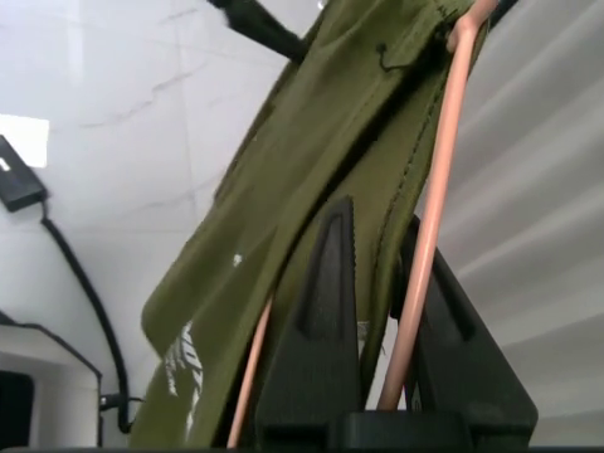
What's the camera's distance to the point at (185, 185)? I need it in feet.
4.4 feet
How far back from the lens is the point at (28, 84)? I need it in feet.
4.3 feet
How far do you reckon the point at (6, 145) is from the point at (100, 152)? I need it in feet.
0.7 feet
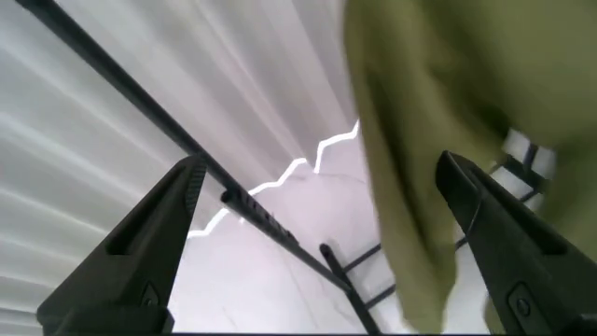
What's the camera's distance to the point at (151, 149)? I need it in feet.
3.3 feet
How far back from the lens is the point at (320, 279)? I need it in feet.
3.6 feet
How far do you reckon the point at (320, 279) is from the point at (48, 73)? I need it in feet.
3.4 feet
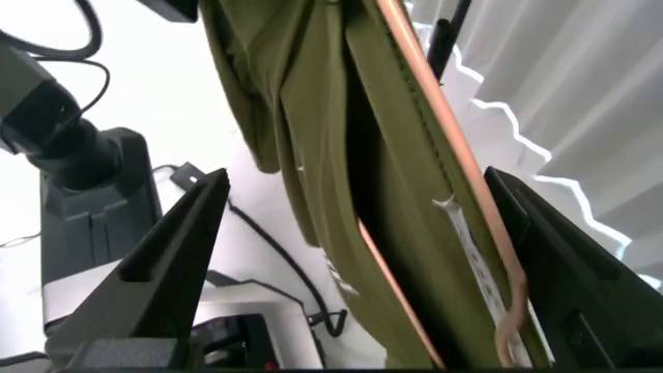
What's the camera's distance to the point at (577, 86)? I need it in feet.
3.5 feet
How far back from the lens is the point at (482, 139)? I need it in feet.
4.5 feet
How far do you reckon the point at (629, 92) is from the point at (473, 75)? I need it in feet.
2.1 feet
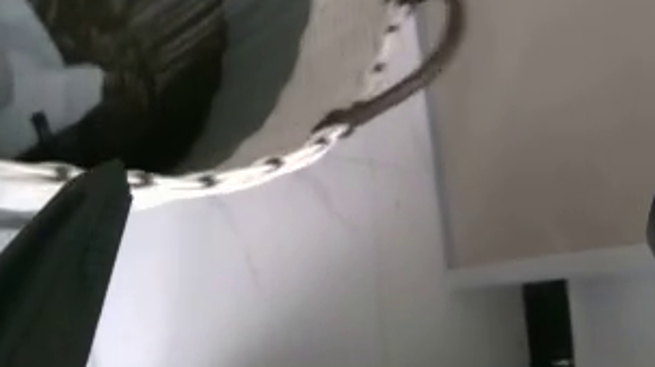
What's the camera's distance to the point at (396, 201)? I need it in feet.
3.6 feet
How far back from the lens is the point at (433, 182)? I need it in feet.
3.8 feet
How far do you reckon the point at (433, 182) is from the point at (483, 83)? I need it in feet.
0.6 feet
